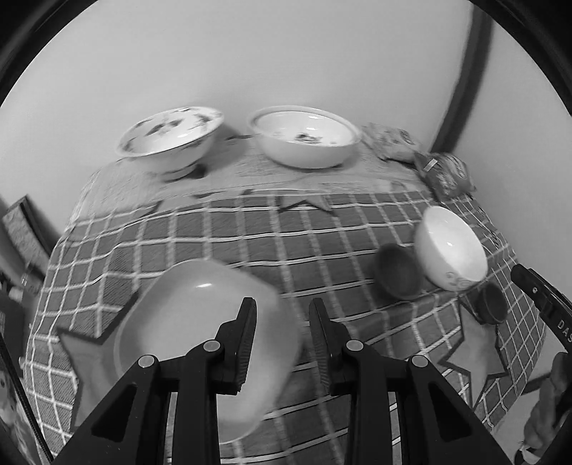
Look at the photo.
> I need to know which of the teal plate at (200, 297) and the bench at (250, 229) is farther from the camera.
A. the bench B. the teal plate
A
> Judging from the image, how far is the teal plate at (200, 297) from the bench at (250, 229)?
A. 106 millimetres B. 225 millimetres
A
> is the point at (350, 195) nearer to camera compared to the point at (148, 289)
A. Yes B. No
B
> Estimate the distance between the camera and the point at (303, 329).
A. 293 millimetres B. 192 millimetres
B
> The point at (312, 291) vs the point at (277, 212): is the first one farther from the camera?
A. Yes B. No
B
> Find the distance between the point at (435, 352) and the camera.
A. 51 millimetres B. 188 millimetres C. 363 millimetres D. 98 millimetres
B
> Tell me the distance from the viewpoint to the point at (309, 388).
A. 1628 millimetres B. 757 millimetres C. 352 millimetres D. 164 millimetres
D
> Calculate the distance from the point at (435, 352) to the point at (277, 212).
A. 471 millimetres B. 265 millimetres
B
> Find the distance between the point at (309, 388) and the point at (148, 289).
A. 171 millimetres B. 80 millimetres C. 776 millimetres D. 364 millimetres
A
